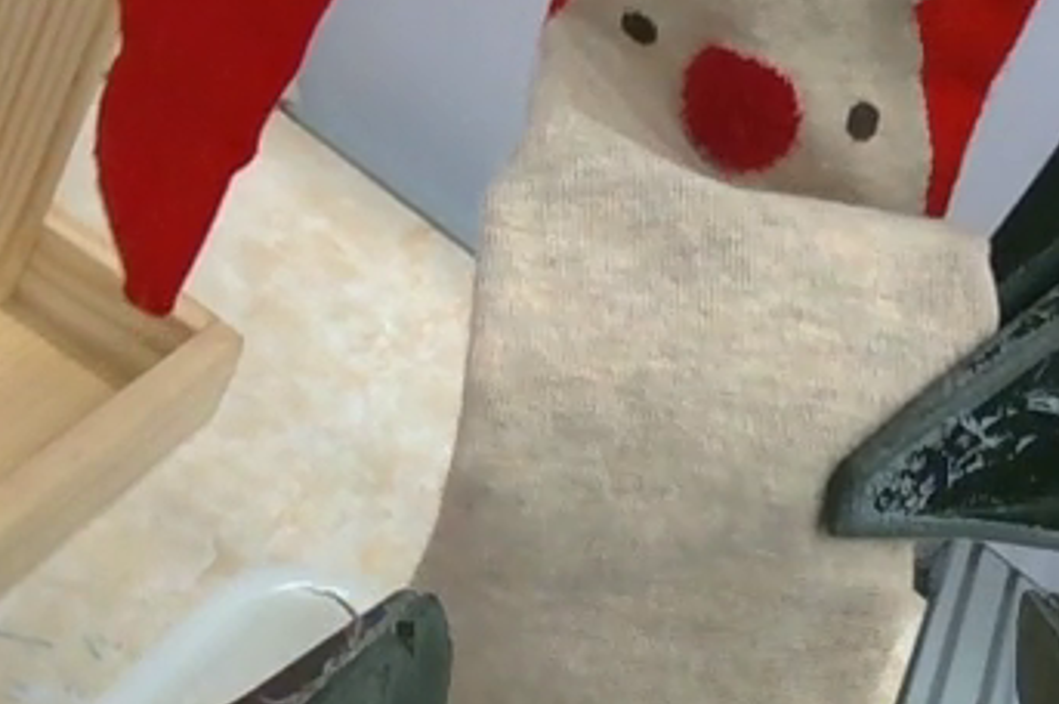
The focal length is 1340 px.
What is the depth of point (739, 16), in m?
0.202
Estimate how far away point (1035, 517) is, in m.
0.218
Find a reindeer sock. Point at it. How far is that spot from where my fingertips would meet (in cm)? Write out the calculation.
Where the fingertips would meet: at (728, 624), depth ≈ 14.9 cm
Reindeer sock: at (739, 294), depth ≈ 18.8 cm
Ahead = object depth - fingertip depth = 18.8 - 14.9 = 3.9 cm
Right of the fingertips ≈ 0.1 cm
Down from the fingertips ≈ -4.1 cm
Straight-line distance = sqrt(ahead^2 + right^2 + down^2) = sqrt(3.9^2 + 0.1^2 + (-4.1)^2) = 5.7 cm
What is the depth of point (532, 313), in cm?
17.8
